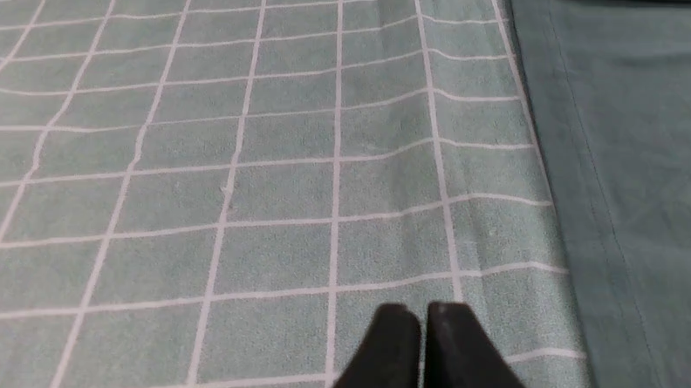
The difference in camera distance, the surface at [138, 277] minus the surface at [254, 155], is -5 cm.
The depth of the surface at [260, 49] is 45 cm.
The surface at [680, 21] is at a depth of 42 cm.
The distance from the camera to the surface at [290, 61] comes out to 44 cm.
